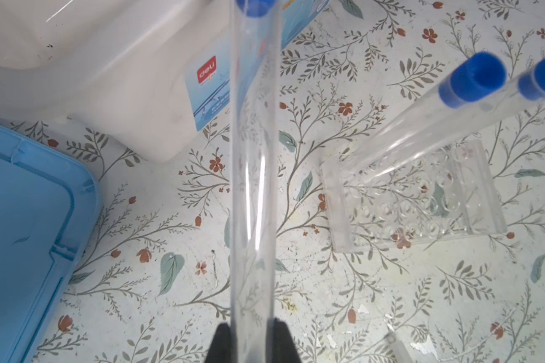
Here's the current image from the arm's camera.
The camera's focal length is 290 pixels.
width (the blue plastic lid at 475,79): 1.5 cm
the white bin z-depth: 27.4 cm
lens-to-blue plastic lid at 475,79 distance: 10.9 cm
